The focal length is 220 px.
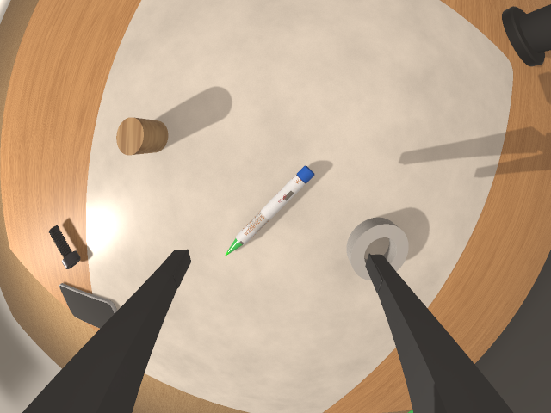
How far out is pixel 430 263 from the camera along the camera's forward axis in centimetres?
19.9

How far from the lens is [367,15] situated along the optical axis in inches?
5.60

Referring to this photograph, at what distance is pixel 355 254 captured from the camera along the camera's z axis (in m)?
0.182

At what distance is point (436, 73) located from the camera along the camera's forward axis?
0.150 metres

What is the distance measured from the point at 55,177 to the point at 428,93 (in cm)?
46.5

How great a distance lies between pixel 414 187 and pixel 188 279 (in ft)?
0.812

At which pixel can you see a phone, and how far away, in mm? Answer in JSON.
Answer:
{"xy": [88, 305], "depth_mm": 255}

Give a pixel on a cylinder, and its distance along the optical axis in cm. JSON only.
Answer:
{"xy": [141, 136], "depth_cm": 14.8}

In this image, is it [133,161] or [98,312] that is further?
[98,312]

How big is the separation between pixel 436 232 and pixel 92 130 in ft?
1.299

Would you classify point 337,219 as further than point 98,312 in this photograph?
No

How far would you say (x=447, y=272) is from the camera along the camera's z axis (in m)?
0.201

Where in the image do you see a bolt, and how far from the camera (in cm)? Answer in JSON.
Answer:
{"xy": [64, 248], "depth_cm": 21.7}

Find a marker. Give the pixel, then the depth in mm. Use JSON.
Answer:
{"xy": [272, 207], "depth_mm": 184}

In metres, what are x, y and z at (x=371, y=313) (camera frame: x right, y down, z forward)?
(0.109, 0.122, 0.220)

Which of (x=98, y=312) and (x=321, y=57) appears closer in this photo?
(x=321, y=57)

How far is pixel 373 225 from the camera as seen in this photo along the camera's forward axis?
176 millimetres

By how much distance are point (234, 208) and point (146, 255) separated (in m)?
0.123

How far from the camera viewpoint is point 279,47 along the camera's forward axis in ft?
0.522

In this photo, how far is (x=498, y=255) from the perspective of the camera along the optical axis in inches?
7.57

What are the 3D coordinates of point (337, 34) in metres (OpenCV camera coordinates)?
(0.055, -0.150, 0.151)
